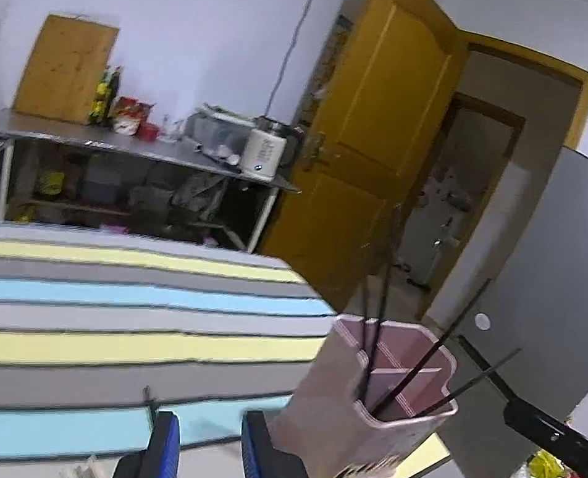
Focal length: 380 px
<question>Please give distance of the spot at (x=460, y=264) from the spot at (x=27, y=125).
[A] 1967 mm
[B] 1253 mm
[C] 799 mm
[D] 3087 mm</question>
<answer>D</answer>
<question>Find the distance between the spot at (x=15, y=78) and the camera.
[A] 246 mm
[B] 1130 mm
[C] 528 mm</question>
<answer>B</answer>
<question>For the spot at (x=134, y=294) and the spot at (x=276, y=186), whose distance to the camera is larger?
[A] the spot at (x=134, y=294)
[B] the spot at (x=276, y=186)</question>
<answer>B</answer>
<question>For this photo, is the spot at (x=347, y=115) or the spot at (x=27, y=125) closer to the camera?
[A] the spot at (x=27, y=125)
[B] the spot at (x=347, y=115)</question>
<answer>A</answer>
<question>Say which is more distant from the camera: the spot at (x=432, y=373) or the spot at (x=460, y=264).
[A] the spot at (x=432, y=373)
[B] the spot at (x=460, y=264)</question>
<answer>B</answer>
<question>Now find how far the spot at (x=15, y=78) is from the spot at (x=347, y=115).
[A] 4883 mm
[B] 2626 mm
[C] 1412 mm</question>
<answer>C</answer>
